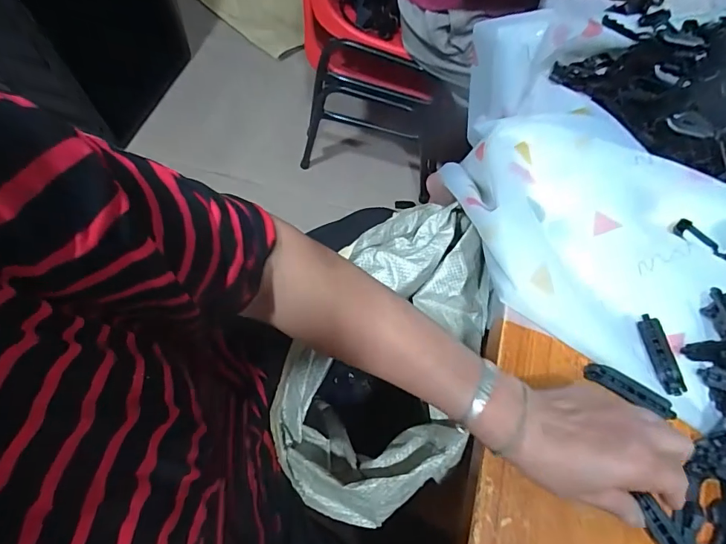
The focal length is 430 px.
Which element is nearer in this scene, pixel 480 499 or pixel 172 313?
pixel 172 313

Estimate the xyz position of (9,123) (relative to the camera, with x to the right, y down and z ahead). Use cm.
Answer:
(-14.6, -6.1, 17.1)

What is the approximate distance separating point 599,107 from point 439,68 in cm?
35.8

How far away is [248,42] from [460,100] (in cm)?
86.5

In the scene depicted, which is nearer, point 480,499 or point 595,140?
point 480,499

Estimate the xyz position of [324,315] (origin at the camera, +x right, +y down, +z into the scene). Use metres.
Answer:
(-0.029, 0.032, 0.318)

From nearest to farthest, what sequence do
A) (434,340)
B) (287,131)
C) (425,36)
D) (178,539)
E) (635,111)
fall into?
(178,539), (434,340), (635,111), (425,36), (287,131)

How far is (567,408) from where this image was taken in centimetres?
32.1

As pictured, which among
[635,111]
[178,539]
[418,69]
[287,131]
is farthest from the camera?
[287,131]

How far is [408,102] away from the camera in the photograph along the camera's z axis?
904mm

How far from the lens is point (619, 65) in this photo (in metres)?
0.55

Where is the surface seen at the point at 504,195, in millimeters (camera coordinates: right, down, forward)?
(150, -81, 461)

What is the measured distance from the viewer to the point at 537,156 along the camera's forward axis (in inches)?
19.25

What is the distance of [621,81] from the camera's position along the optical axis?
1.770 feet

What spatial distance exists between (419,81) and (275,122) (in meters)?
0.84

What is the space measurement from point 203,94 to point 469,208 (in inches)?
53.48

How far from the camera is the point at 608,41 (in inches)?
21.42

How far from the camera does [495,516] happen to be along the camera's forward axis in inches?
13.87

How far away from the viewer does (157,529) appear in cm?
23.2

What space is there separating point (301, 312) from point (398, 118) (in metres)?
0.74

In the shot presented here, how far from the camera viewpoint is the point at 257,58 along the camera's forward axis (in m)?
1.37

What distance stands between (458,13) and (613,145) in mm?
368

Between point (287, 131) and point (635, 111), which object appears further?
point (287, 131)
